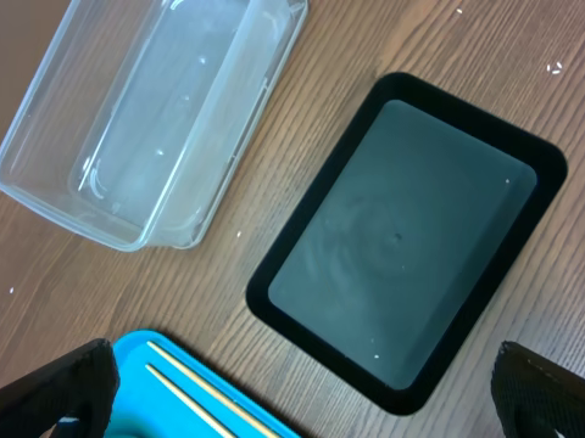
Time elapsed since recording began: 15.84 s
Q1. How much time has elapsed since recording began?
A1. 15.84 s

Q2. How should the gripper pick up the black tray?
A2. Grip it by its raised rim and keep it level while lifting.

Q3. Give the 3D distance separating the spot at x=557, y=124 and the spot at x=267, y=141.
A3. 28.7 cm

Q4. quick q: the black tray at x=405, y=243 under 61 cm from the cam? (Y/N)
A4. Y

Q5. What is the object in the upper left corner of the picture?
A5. a clear plastic container

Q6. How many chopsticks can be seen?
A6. There are two chopsticks.

Q7. Tell me if the spot at x=557, y=124 is nearer to the camera than 90 cm. (Y/N)
A7. Y

Q8. What's the distance to the spot at x=555, y=387 from the camera position?
A8. 7.1 cm

